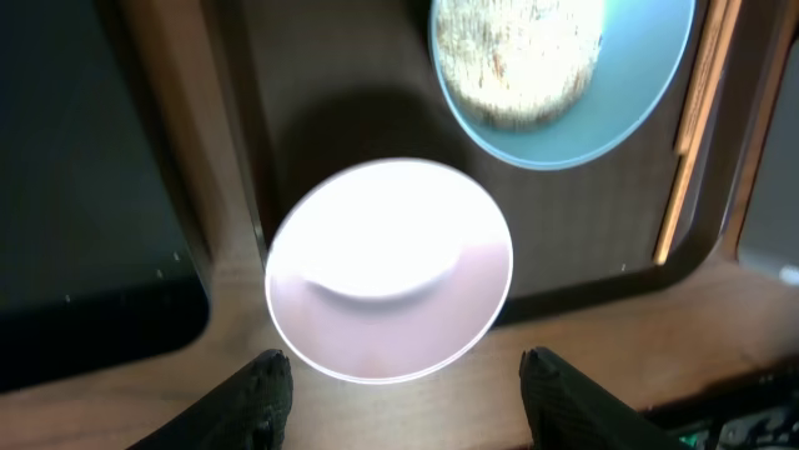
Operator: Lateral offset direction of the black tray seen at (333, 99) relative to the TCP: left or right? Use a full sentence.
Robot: To center on the black tray seen at (333, 99), the arm must translate left.
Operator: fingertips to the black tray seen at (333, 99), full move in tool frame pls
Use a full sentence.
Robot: In the gripper's frame, the offset from the fingertips to the black tray seen at (333, 99) is 1.3 in left, 1.6 in up and 5.4 in forward.
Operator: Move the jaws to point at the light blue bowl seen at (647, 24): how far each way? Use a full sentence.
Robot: Getting the TCP in line with the light blue bowl seen at (647, 24) takes 4.6 in right and 2.9 in up.
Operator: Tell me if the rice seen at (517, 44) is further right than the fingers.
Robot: Yes
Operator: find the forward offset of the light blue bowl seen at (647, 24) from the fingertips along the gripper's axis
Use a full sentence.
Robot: Along where the gripper points, the separation between its tips and the light blue bowl seen at (647, 24) is 5.7 in.
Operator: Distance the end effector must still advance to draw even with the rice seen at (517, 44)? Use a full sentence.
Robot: The fingertips would draw even with the rice seen at (517, 44) after a forward move of 5.6 in.
